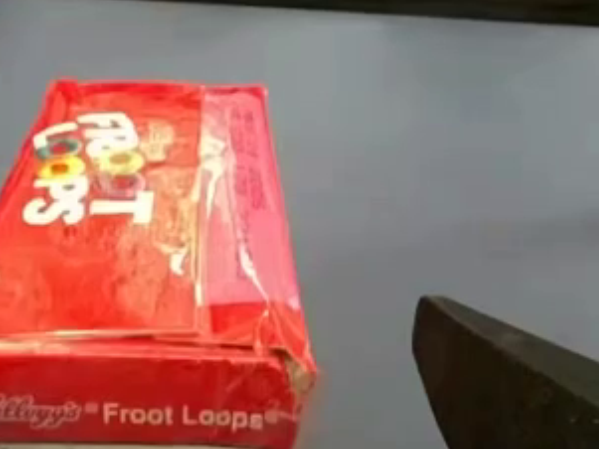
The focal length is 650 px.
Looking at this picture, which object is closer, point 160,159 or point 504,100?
point 160,159

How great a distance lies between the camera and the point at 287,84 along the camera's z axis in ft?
1.289

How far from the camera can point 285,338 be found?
7.3 centimetres

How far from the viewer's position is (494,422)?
92 mm

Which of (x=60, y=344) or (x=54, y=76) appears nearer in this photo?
(x=60, y=344)

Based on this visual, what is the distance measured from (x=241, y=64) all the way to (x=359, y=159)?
0.125 metres

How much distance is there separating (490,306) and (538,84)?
0.661 feet

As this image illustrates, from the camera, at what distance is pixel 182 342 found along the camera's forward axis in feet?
0.229

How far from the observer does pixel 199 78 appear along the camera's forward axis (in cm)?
39.4

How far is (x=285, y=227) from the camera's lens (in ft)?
0.287

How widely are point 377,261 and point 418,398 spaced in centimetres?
6.7

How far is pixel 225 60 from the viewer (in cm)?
41.4

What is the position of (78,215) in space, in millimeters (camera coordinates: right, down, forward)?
(-30, -1, 83)

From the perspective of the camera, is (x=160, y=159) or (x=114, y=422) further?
(x=160, y=159)

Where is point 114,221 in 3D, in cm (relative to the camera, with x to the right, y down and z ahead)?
(-2.5, 0.0, 8.3)

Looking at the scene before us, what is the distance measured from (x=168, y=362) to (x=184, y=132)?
0.045 metres

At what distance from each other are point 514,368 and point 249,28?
0.407 m

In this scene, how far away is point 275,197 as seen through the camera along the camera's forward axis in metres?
0.092

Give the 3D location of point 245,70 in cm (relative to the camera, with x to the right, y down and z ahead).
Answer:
(-3.5, -9.6, 40.5)

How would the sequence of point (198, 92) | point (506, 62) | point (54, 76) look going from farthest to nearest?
point (506, 62) > point (54, 76) > point (198, 92)

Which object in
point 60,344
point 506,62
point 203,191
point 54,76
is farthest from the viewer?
point 506,62

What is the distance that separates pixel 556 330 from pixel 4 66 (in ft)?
1.124

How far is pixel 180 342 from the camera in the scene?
70 mm
